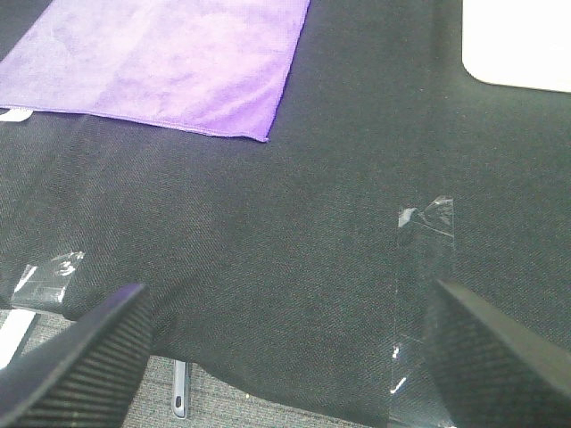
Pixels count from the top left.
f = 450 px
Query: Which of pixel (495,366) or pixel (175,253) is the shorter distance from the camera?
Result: Going with pixel (495,366).
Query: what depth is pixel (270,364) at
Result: I'd say 324 mm.
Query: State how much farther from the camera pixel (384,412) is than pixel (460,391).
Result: 195 mm.
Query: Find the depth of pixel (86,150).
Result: The depth is 442 mm.
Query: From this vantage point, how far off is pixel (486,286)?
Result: Maybe 345 mm.
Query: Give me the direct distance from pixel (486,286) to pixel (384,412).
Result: It's about 123 mm.
